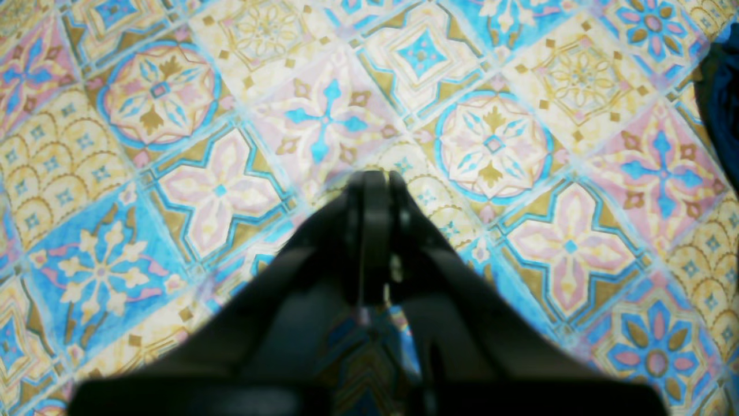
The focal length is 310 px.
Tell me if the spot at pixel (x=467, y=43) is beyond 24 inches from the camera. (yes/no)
no
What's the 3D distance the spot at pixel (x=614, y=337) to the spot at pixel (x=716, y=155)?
6 inches
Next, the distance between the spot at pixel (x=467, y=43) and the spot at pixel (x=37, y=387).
15 inches
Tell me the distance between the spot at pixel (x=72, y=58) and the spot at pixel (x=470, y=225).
13 inches
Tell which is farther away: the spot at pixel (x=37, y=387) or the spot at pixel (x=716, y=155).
the spot at pixel (x=716, y=155)
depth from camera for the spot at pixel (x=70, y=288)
8 inches
